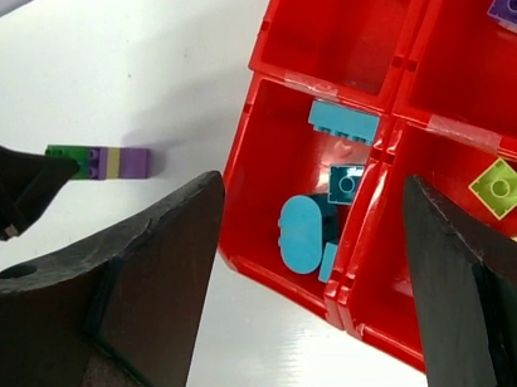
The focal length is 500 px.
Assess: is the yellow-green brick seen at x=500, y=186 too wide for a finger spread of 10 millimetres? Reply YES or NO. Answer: YES
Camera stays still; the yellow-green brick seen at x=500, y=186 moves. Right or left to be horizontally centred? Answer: left
